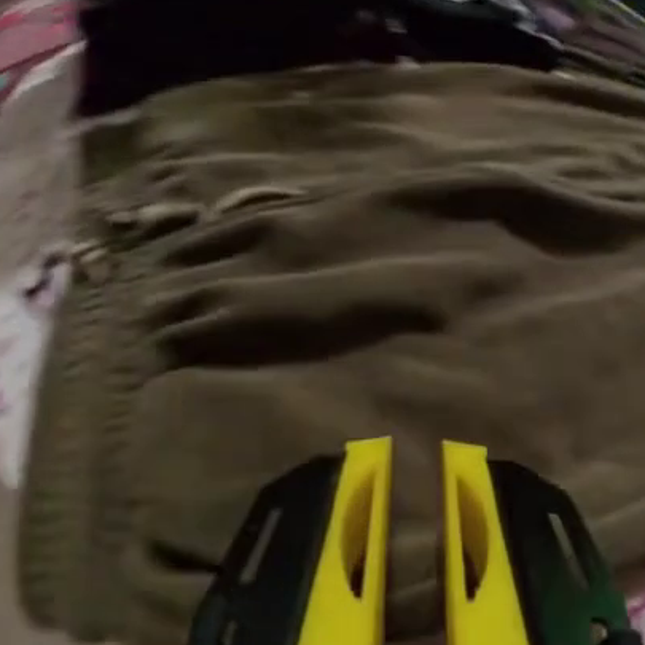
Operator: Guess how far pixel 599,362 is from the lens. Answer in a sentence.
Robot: I'd estimate 0.317 m.
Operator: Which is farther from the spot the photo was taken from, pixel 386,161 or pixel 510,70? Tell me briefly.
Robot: Pixel 510,70, I'd say.
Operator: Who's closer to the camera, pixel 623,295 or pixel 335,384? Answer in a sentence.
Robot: It's pixel 335,384.
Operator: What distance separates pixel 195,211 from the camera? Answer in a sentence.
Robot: It's about 0.384 m away.
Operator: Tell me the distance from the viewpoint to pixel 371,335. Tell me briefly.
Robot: Roughly 0.319 m from the viewpoint.
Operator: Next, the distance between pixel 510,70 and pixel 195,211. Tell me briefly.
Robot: Straight line: 0.530 m.
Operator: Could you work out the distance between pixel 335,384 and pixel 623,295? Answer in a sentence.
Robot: That's roughly 0.280 m.
